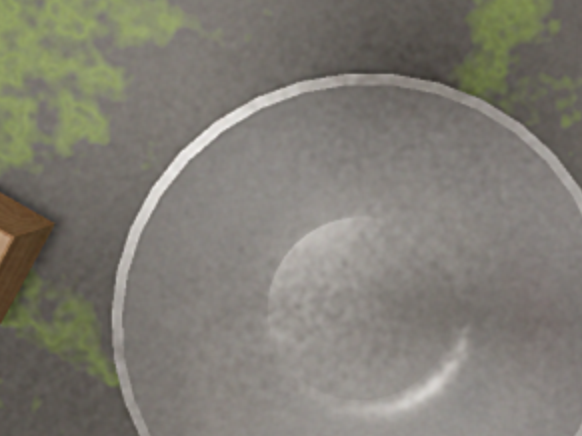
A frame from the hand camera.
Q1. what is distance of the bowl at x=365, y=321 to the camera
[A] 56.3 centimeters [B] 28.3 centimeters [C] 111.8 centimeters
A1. [B] 28.3 centimeters

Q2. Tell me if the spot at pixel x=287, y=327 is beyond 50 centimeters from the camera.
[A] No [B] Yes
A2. [A] No

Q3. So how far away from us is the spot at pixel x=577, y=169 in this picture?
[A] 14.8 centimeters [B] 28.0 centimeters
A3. [B] 28.0 centimeters

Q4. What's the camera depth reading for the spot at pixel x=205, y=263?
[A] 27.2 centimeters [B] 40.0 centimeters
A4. [A] 27.2 centimeters

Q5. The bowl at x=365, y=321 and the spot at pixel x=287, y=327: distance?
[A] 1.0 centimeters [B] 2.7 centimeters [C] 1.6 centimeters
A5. [B] 2.7 centimeters

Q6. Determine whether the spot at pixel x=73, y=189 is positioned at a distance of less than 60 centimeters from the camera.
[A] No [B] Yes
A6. [B] Yes

